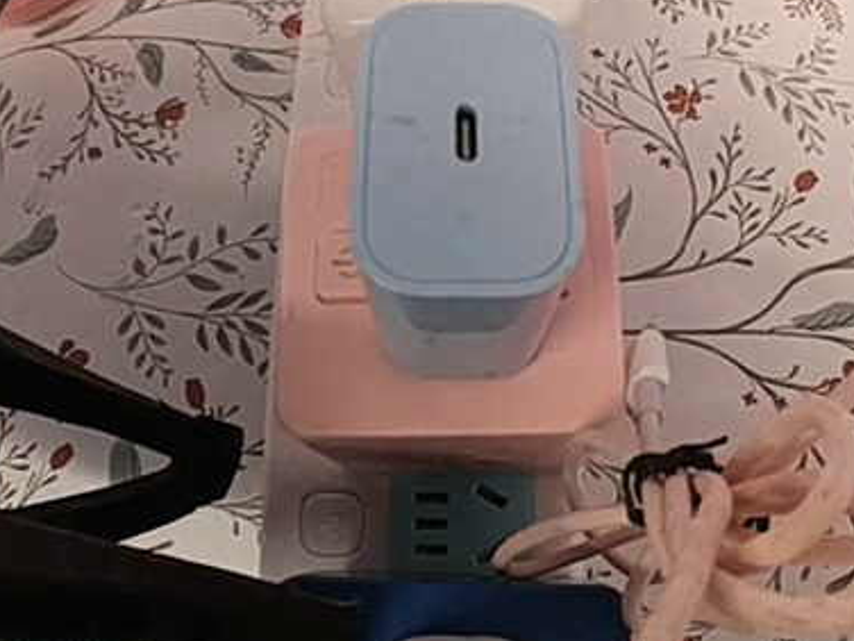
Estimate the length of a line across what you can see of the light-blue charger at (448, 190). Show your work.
Actual size ≈ 2.7 cm
Endpoints: (355, 190), (582, 190)
Apparent size = 582 - 355 = 227 px
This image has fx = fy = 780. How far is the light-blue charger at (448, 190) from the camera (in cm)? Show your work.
Depth = focal length × actual size / apparent size = 780 × 2.7 / 227 = 9.3 cm
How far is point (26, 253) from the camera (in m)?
0.24
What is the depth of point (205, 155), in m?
0.24
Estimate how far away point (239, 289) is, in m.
0.23
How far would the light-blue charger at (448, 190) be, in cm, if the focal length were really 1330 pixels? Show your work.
Depth = focal length × actual size / apparent size = 1330 × 2.7 / 227 = 15.8 cm
